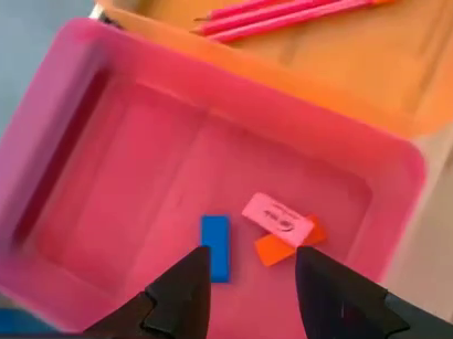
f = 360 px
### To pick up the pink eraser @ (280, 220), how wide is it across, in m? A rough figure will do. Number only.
0.02

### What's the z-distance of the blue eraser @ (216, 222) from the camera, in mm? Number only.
265

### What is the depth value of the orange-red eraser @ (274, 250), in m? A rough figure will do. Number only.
0.26

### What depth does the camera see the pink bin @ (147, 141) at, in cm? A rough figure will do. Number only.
29

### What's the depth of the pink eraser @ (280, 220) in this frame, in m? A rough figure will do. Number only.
0.25

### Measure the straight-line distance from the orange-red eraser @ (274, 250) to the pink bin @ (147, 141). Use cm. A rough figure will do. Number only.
13

